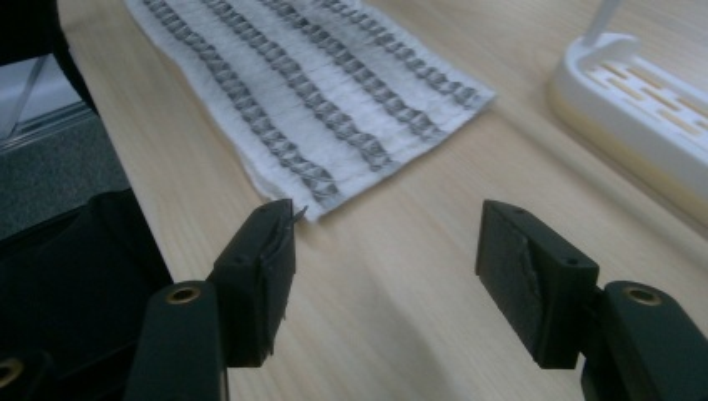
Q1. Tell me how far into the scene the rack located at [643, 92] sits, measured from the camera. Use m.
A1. approximately 0.203 m

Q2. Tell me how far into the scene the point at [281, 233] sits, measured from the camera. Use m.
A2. approximately 0.086 m

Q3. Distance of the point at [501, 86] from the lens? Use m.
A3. approximately 0.223 m

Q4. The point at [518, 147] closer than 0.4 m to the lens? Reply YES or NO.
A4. YES

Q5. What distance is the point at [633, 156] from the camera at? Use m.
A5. approximately 0.181 m

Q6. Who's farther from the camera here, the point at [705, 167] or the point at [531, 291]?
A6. the point at [705, 167]

